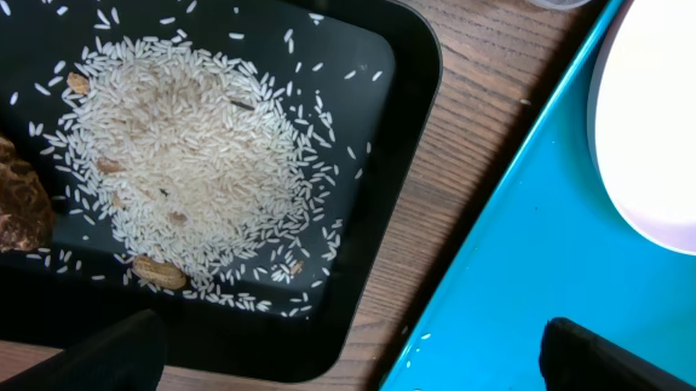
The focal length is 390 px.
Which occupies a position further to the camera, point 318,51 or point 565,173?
point 565,173

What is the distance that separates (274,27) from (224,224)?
100mm

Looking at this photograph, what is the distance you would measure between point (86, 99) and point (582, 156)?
0.251 m

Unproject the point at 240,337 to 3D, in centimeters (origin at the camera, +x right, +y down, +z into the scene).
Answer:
(-6.0, 7.9, 22.1)

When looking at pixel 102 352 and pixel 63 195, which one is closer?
pixel 102 352

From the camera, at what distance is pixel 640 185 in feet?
0.711

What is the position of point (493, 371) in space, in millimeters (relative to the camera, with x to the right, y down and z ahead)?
(99, 119, 264)

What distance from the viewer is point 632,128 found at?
20.4 centimetres

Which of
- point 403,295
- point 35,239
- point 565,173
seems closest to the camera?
point 35,239

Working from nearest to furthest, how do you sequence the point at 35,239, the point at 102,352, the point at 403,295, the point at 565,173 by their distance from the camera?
1. the point at 102,352
2. the point at 35,239
3. the point at 565,173
4. the point at 403,295

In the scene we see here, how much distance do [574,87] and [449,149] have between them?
0.227ft

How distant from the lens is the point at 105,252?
0.208 metres

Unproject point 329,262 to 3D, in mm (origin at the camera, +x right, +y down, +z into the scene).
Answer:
(-10, 37, 222)

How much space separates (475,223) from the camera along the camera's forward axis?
0.210 metres

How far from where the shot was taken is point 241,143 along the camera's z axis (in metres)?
0.191

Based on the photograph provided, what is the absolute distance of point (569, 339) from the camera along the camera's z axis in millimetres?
83

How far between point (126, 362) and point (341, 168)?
138mm

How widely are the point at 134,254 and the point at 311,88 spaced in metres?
0.128

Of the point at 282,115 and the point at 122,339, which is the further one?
the point at 282,115

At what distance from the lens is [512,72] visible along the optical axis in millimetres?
195

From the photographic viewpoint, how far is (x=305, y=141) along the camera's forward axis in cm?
19.5

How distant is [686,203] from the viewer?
0.735 feet

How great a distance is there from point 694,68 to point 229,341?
0.929ft
